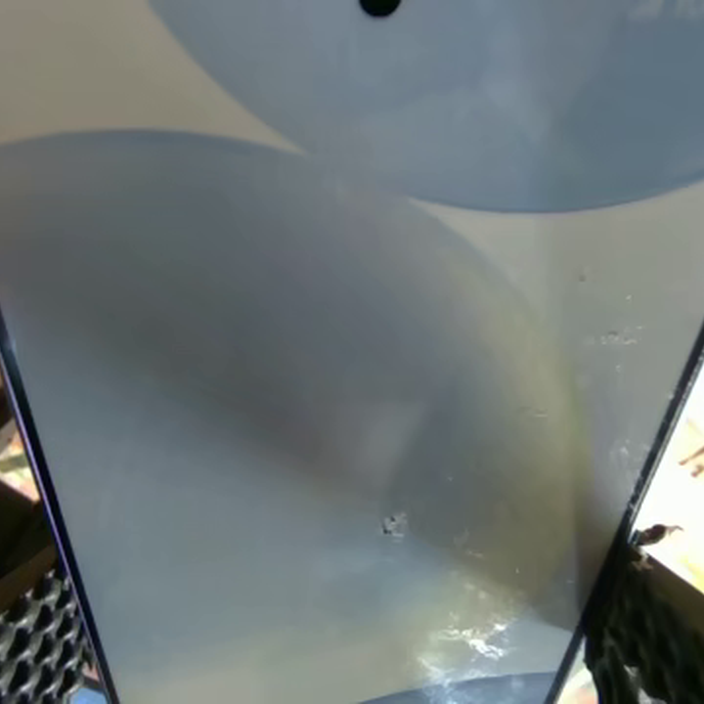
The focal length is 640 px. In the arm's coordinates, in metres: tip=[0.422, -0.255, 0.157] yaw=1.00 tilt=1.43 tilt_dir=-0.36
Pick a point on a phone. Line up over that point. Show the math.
Phone: at (358, 225)
Spot straight below the gripper: (308, 577)
Error right in the picture ≈ 0.046 m
Error up in the picture ≈ 0.023 m
Picture right, in the arm's axes = (cos(yaw), sin(yaw)) = (cos(1.00), sin(1.00)) = (0.540, 0.841)
Picture up, in the arm's axes = (-sin(yaw), cos(yaw)) = (-0.841, 0.540)
Move = error right × picture right + error up × picture up = 0.046 × (0.540, 0.841) + 0.023 × (-0.841, 0.540) = (0.005, 0.051) m
New position = tip + move = (0.422, -0.255) + (0.005, 0.051) = (0.427, -0.204) m
Length of the move = √(0.005² + 0.051²) = 0.051 m
Lined up already (within 0.02 m)? 0.051 ≥ 0.02, so no
